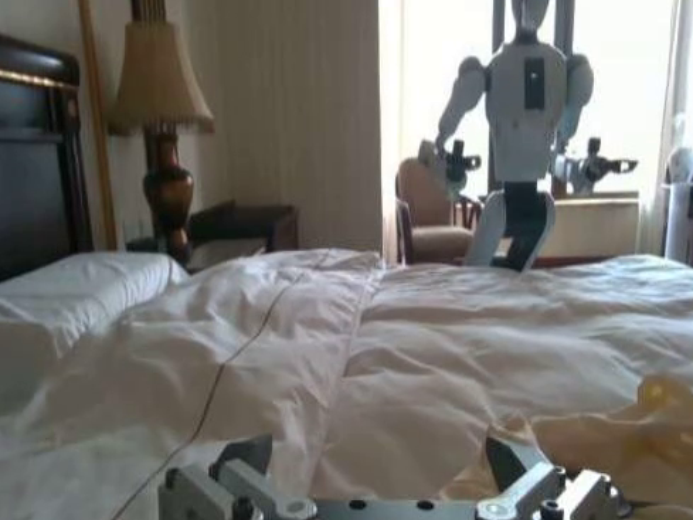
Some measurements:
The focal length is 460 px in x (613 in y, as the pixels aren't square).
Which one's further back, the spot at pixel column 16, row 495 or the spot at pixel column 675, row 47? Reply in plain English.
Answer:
The spot at pixel column 675, row 47, by depth.
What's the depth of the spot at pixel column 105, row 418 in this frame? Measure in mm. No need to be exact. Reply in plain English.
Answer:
Roughly 656 mm from the viewpoint.
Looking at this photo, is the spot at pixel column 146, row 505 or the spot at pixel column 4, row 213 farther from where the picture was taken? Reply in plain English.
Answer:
It's the spot at pixel column 4, row 213.
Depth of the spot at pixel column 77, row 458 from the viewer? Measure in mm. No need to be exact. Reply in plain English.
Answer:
Somewhere near 579 mm.
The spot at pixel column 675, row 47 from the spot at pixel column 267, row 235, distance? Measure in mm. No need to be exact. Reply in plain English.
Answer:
Estimated: 3955 mm.
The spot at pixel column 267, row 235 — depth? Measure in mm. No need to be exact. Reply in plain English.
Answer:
Somewhere near 2555 mm.
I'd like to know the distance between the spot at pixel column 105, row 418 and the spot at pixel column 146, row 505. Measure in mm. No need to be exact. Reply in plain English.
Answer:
Approximately 247 mm.
